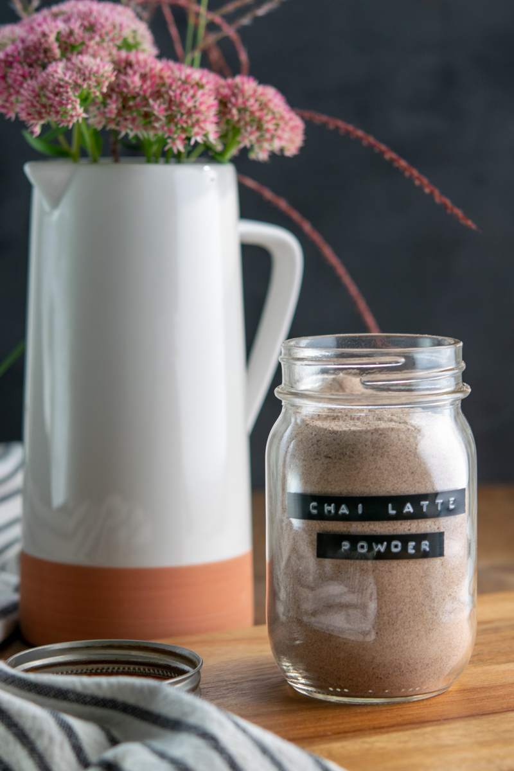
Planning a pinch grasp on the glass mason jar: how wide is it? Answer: approx. 0.073 m
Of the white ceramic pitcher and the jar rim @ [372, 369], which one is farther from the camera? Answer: the white ceramic pitcher
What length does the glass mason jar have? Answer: approx. 0.131 m
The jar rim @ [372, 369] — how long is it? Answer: approx. 0.066 m
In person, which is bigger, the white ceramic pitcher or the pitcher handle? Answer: the white ceramic pitcher
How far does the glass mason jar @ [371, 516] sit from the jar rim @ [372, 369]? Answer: approx. 0.054 m
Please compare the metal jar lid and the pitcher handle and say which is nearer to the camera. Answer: the metal jar lid
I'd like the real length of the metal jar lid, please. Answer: approx. 0.073 m
